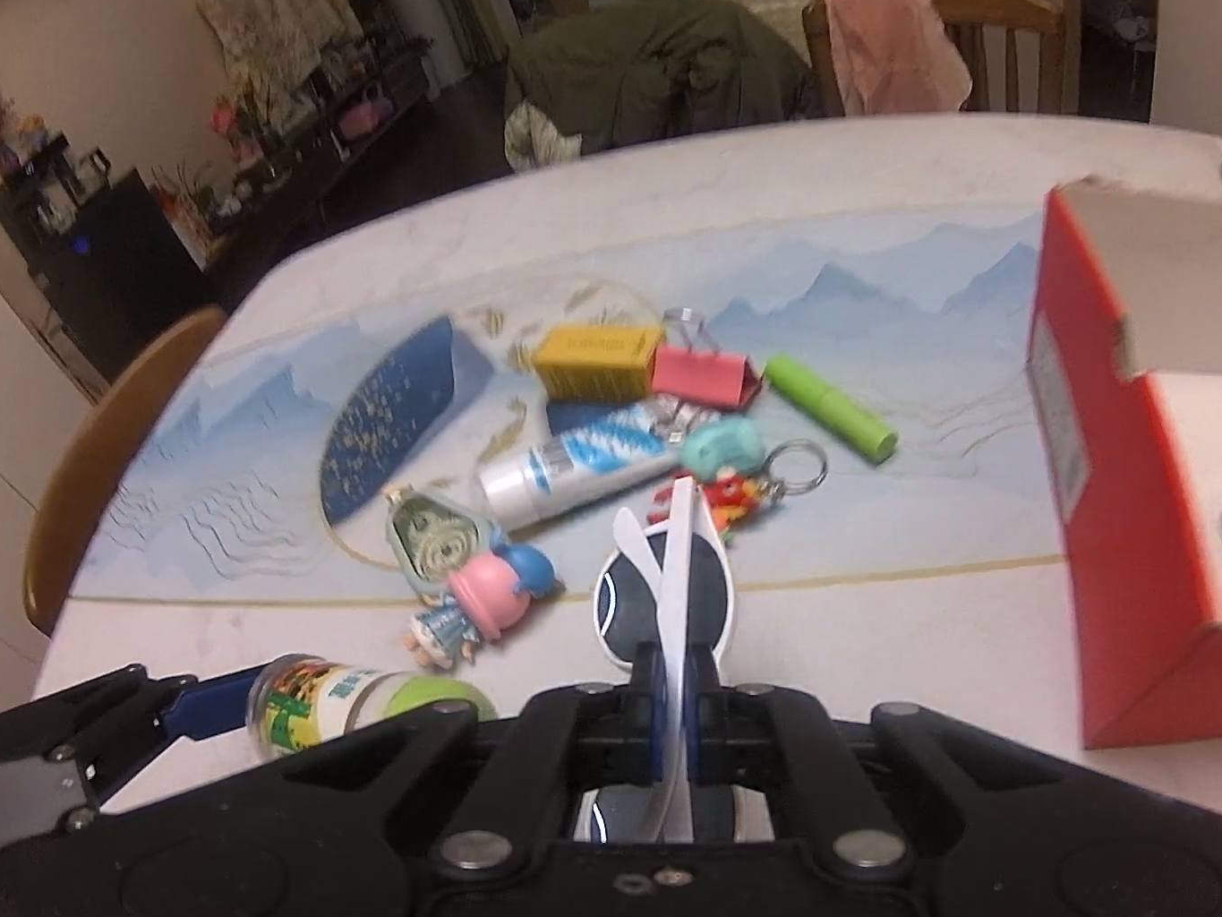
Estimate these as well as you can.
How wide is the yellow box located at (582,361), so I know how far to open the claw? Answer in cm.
around 4.4 centimetres
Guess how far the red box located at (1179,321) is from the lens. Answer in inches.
around 10.6 inches
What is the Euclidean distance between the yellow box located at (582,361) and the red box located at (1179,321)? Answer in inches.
around 13.0 inches
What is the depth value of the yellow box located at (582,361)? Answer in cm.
around 35.8 centimetres
